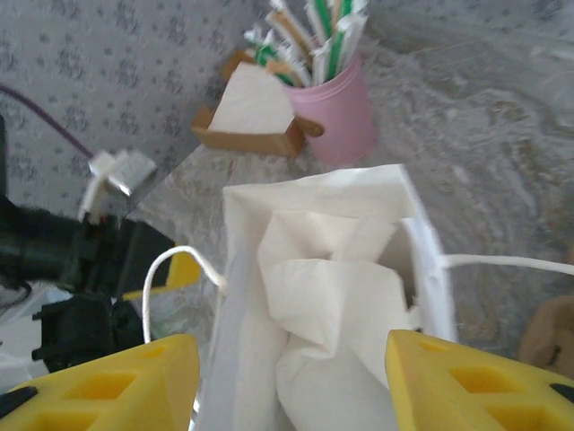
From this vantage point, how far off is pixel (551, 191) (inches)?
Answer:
Approx. 16.4 in.
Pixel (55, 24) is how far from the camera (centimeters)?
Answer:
Approx. 50.3 cm.
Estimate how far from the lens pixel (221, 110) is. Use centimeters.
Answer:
Approx. 68.6 cm.
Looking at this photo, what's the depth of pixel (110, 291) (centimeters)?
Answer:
Approx. 25.8 cm.
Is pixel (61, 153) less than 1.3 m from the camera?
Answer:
Yes.
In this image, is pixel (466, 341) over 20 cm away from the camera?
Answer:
Yes.
